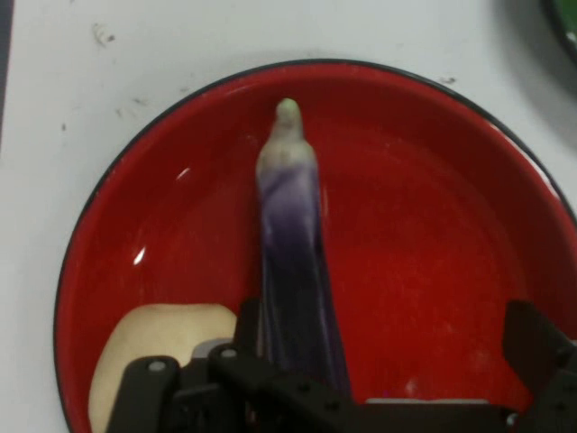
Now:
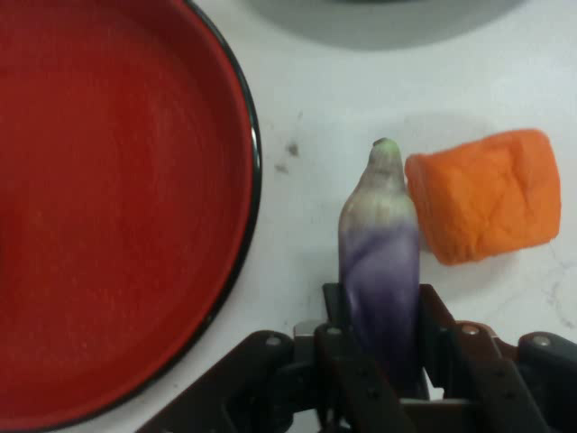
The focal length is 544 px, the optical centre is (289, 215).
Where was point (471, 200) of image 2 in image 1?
out of view
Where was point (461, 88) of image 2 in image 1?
out of view
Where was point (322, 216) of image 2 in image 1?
out of view
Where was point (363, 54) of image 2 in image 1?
out of view
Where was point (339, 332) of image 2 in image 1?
on the gripper
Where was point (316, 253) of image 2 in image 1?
out of view
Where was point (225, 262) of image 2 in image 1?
out of view
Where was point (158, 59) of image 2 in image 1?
[466, 198]
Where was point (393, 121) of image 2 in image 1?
out of view
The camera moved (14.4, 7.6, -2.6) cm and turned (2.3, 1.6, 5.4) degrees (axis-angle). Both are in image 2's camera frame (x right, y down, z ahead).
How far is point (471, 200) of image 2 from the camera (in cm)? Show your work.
Match in image 1: out of view, so can't triangulate
Depth by eye ≈ 19.9 cm
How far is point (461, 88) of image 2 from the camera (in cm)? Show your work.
Match in image 1: out of view, so can't triangulate
Depth by eye ≈ 26.0 cm
